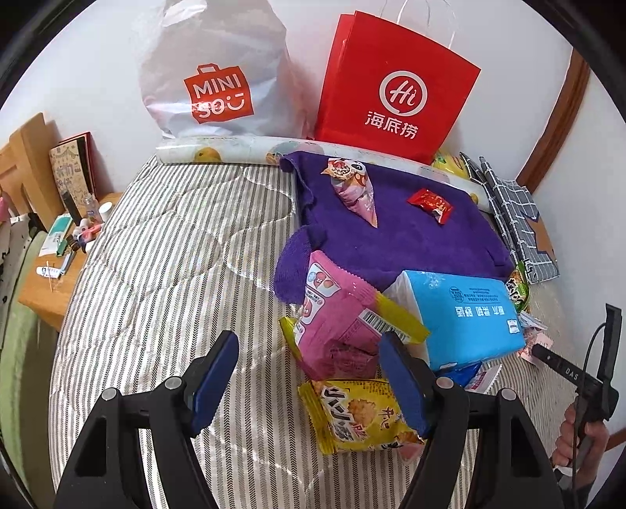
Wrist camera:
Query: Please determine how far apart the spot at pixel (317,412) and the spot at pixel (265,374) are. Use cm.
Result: 5.9
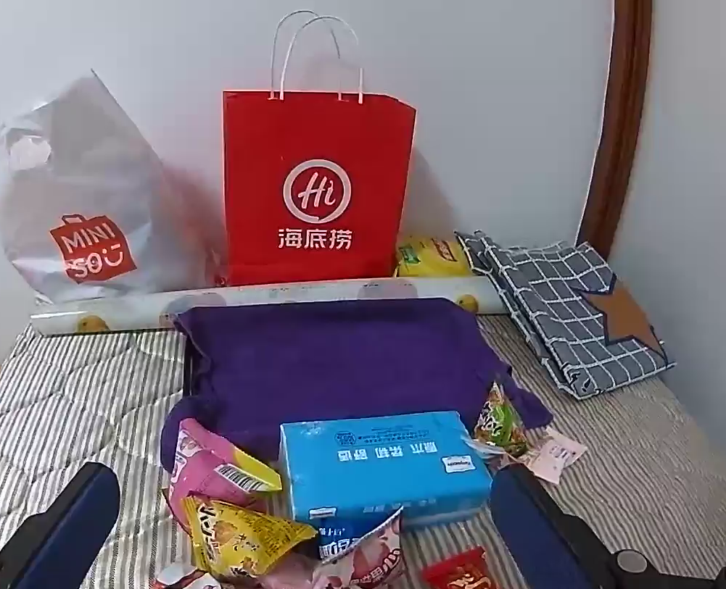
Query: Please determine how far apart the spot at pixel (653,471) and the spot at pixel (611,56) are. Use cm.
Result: 71.6
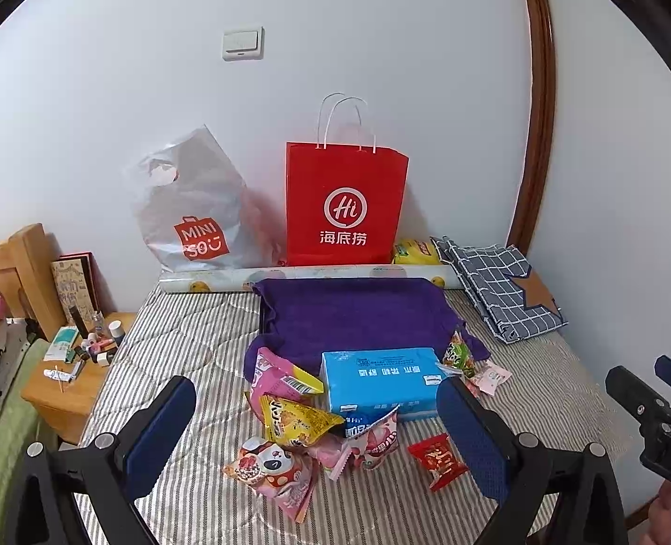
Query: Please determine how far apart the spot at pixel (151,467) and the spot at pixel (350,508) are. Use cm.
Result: 25.7
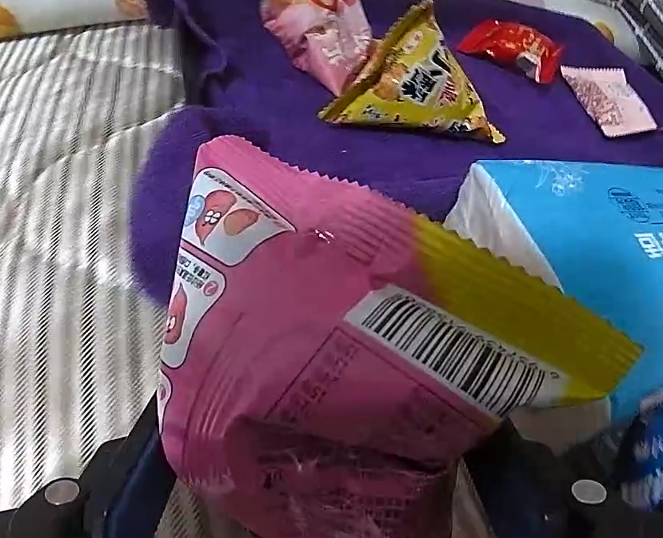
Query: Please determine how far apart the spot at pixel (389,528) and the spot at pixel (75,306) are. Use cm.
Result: 12.3
